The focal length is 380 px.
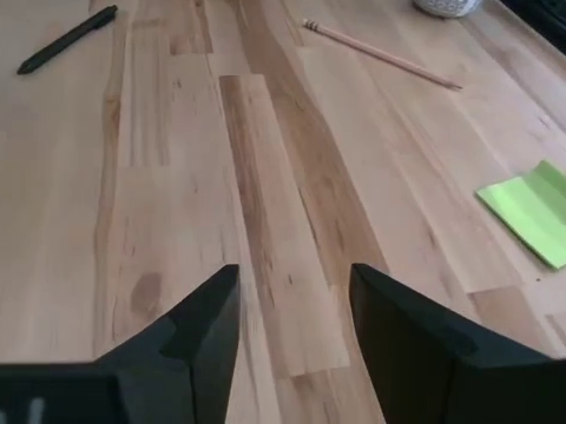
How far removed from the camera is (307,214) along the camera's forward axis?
10.60 inches

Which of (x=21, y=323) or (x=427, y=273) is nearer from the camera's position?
(x=21, y=323)

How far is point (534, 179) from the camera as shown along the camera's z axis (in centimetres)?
31.5

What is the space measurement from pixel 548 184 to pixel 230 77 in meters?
0.287

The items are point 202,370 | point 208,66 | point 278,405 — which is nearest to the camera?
point 202,370

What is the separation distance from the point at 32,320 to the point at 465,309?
251 millimetres

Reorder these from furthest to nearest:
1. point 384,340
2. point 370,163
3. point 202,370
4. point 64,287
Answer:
point 370,163 → point 64,287 → point 384,340 → point 202,370

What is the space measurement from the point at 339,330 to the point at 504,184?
19.0cm

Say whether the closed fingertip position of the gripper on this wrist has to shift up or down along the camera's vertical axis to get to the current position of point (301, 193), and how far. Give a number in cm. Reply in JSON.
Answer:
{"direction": "up", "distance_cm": 3.2}

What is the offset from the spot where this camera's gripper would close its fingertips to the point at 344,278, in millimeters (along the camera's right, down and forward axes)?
(33, 23, 132)

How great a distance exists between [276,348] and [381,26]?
1.307ft

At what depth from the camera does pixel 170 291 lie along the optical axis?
22.3cm

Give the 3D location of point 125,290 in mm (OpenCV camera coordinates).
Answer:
(-93, 46, 220)

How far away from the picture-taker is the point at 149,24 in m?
0.405

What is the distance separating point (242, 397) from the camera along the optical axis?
19.2 cm

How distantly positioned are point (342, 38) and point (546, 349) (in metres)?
0.343

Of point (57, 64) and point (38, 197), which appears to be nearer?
point (38, 197)

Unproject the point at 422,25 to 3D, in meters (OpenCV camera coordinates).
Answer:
(0.167, -0.224, 0.464)

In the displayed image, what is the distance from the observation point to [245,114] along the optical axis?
329 millimetres

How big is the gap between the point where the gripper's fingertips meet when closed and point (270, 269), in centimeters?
13.2

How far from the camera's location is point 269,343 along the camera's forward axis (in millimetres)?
211

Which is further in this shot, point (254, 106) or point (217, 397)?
point (254, 106)

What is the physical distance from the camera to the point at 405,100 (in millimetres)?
366

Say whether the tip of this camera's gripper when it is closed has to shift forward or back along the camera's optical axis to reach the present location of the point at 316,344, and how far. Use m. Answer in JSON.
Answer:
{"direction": "forward", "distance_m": 0.104}

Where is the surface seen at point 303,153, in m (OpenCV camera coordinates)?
(0.016, -0.047, 0.307)

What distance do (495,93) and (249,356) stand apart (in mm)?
354

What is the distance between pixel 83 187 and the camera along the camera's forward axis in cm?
26.2
